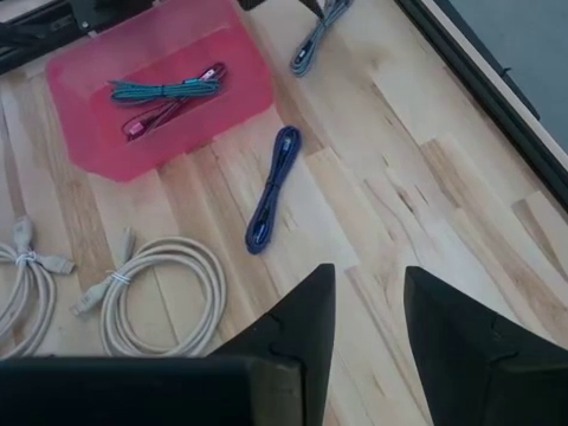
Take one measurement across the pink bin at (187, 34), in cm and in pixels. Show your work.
Real span ≈ 27.3 cm
Edge pixels: (63, 131), (251, 40)
Apparent span = sqrt((251 - 63)^2 + (131 - 40)^2) = 209 px
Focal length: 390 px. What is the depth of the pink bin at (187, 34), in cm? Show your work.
Distance from the camera = focal length * real span / apparent span = 390 * 27.3 / 209 = 50.9 cm
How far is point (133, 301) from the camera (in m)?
0.446
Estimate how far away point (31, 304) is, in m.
0.454
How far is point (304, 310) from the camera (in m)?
0.075
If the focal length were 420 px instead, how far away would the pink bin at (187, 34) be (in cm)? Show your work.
Distance from the camera = focal length * real span / apparent span = 420 * 27.3 / 209 = 54.9 cm
